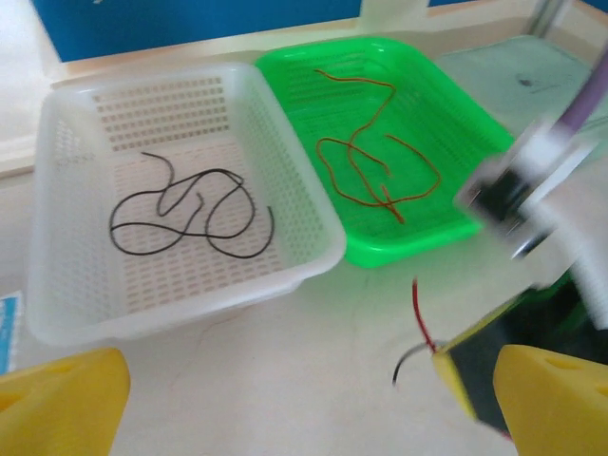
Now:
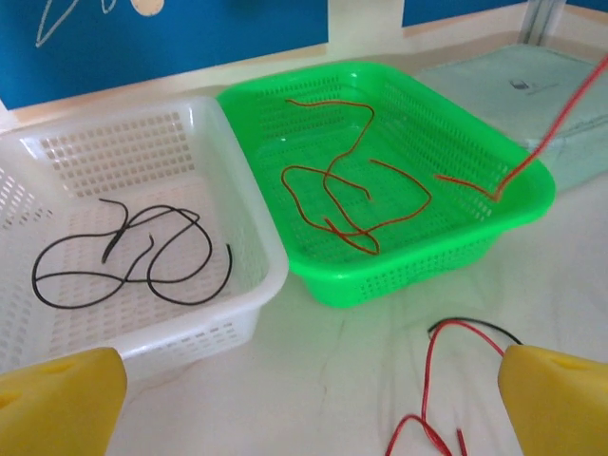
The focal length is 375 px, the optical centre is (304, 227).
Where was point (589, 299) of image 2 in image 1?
[552, 272]
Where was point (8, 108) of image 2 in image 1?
[60, 61]
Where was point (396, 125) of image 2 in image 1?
[413, 105]
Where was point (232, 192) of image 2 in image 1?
[282, 165]
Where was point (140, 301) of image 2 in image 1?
[198, 252]
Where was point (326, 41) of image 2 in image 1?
[357, 15]
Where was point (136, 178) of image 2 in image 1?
[175, 134]
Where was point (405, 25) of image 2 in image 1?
[430, 5]
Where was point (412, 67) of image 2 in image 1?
[429, 45]
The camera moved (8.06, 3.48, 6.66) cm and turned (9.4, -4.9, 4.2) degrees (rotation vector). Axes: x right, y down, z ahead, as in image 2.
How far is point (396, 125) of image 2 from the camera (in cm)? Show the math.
In image 1: (413, 105)
Lens distortion: small
Corrected for the turn = (413, 105) rotated by (-9.4, 4.9, -4.2) degrees = (437, 159)
Disparity in x = 437 - 396 = 41 px
Pixels from centre = 437 - 304 = 133 px
Depth = (focal length * move right - pixels from centre * move ahead) / disparity = (375 * 8.06 - 133 * 6.66) / 41 = (3022.5 - 885.78) / 41 = 2136.72 / 41 = 52.1 cm
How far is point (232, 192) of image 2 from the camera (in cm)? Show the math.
In image 1: (282, 165)
Lens distortion: small
Corrected for the turn = (282, 165) rotated by (-9.4, 4.9, -4.2) degrees = (312, 228)
Disparity in x = 312 - 232 = 80 px
Pixels from centre = 312 - 304 = 8 px
Depth = (focal length * move right - pixels from centre * move ahead) / disparity = (375 * 8.06 - 8 * 6.66) / 80 = (3022.5 - 53.28) / 80 = 2969.22 / 80 = 37.1 cm
